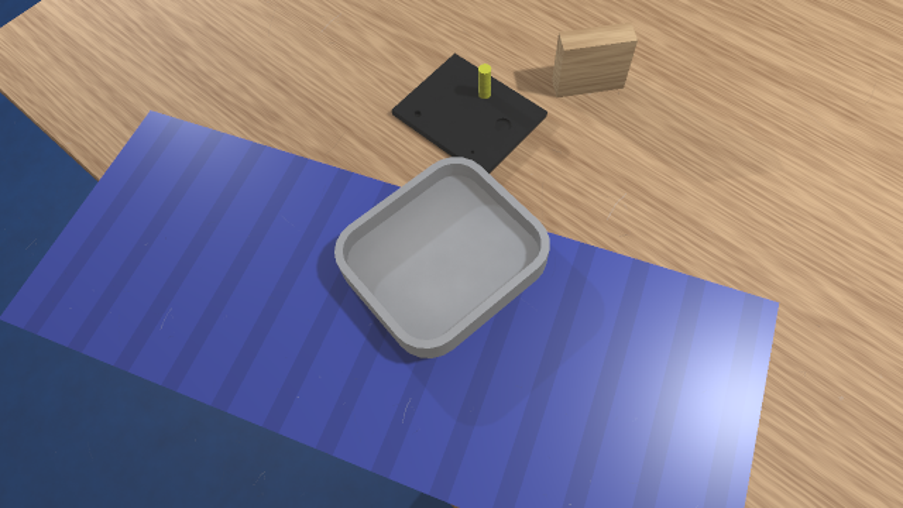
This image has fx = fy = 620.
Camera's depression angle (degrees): 64°
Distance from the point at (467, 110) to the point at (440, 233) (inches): 5.6 in
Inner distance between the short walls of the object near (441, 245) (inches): 5.7 in
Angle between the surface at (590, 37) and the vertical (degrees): 90°
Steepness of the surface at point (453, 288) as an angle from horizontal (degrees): 0°
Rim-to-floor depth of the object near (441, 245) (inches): 0.8 in
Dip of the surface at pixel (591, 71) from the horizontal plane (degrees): 90°
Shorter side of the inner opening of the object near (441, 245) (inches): 5.0 in
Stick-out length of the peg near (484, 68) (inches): 1.4 in
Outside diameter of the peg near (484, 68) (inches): 0.5 in
